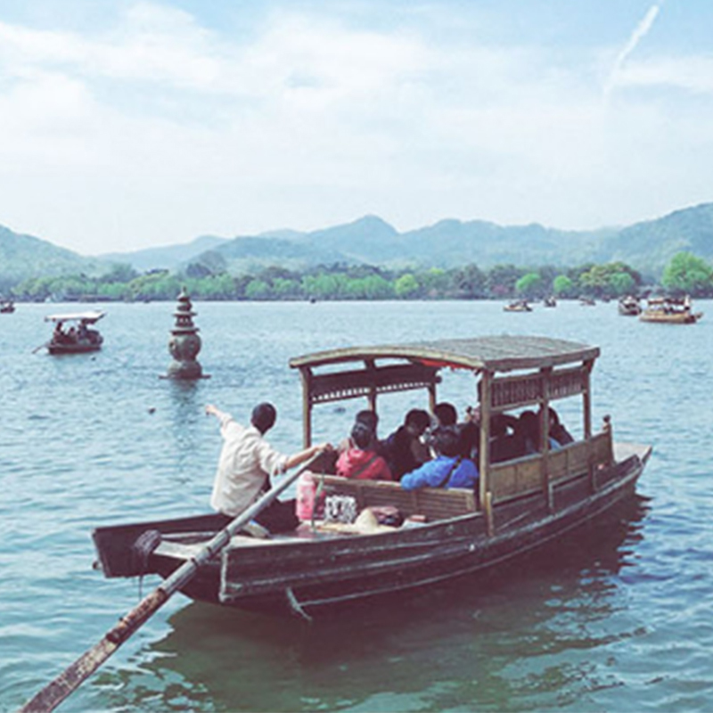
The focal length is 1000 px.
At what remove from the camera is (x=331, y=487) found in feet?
41.6

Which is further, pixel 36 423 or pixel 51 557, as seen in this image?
pixel 36 423

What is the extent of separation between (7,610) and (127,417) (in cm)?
1939

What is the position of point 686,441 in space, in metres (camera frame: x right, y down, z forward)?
(8.11, 2.09, 24.67)

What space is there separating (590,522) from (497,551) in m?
3.28

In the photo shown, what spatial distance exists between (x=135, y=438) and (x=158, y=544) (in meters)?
16.9

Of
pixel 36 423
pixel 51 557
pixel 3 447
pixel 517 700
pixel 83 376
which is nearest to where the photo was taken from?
pixel 517 700

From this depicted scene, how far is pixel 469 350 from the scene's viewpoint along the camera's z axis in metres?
12.7

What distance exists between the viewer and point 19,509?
1728 cm

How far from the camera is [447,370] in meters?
48.8

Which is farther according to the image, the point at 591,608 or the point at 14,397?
the point at 14,397

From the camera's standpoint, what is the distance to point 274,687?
968 centimetres

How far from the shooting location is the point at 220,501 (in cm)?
1121

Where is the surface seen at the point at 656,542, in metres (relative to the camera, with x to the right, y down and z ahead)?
(4.47, 2.77, 14.97)

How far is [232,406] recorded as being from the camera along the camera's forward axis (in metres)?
35.6

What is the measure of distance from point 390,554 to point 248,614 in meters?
1.79

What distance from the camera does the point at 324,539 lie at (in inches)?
410

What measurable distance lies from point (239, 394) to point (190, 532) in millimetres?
28442

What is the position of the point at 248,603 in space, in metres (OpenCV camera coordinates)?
(-1.09, 2.48, 10.08)

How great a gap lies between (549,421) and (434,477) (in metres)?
3.57

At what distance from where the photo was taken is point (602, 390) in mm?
39062

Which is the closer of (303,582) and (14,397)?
(303,582)

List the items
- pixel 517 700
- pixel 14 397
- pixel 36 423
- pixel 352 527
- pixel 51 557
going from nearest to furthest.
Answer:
pixel 517 700 < pixel 352 527 < pixel 51 557 < pixel 36 423 < pixel 14 397
